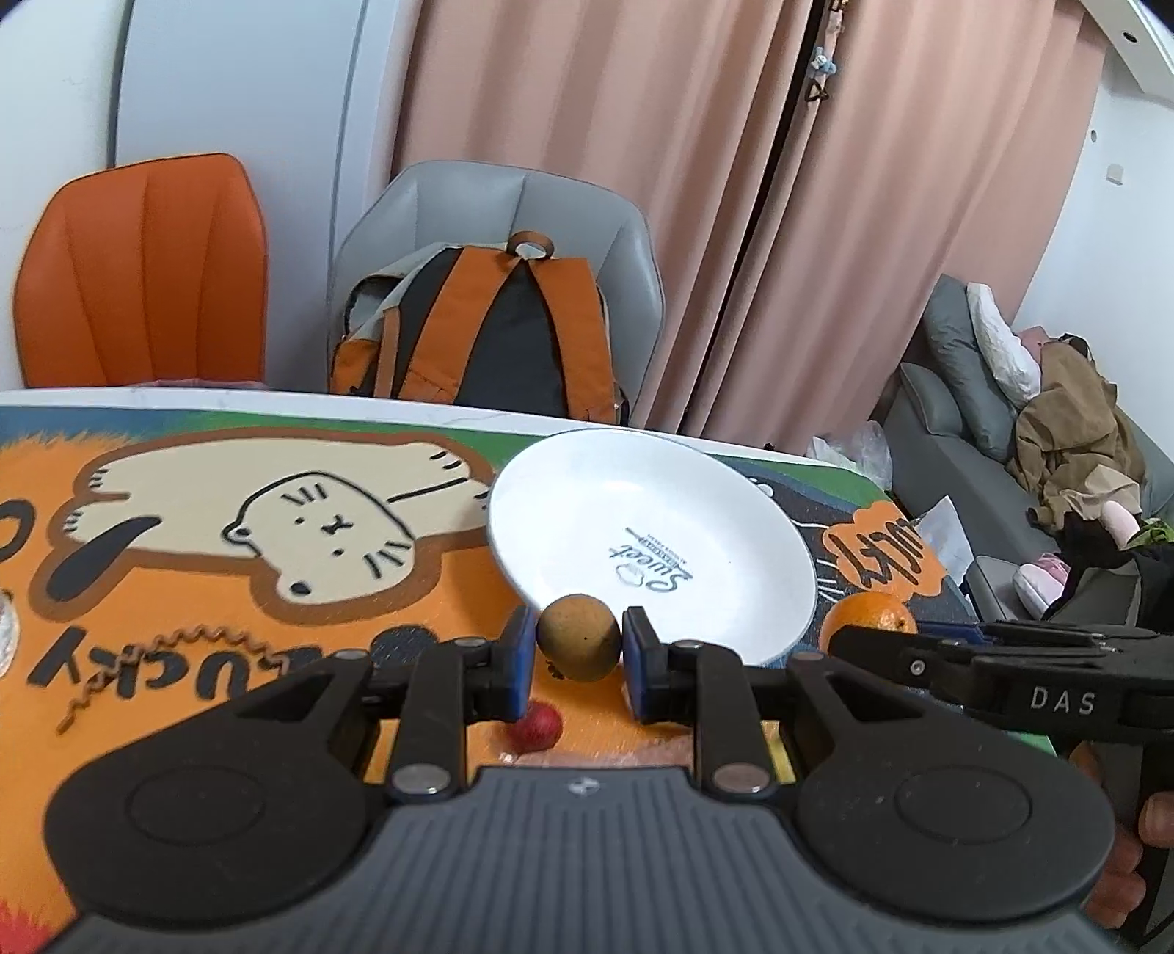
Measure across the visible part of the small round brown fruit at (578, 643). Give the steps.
Real size: about 2.2 cm
Endpoints: (578, 594), (578, 682)
Size in pixels = 682 - 594 = 88 px
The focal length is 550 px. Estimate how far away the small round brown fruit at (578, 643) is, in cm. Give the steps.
Depth = focal length * real size / size in pixels = 550 * 2.2 / 88 = 13.8 cm
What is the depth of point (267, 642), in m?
0.24
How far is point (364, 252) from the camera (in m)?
0.66
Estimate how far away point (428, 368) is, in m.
0.61
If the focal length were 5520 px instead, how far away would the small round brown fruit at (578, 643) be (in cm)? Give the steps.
Depth = focal length * real size / size in pixels = 5520 * 2.2 / 88 = 138.0 cm
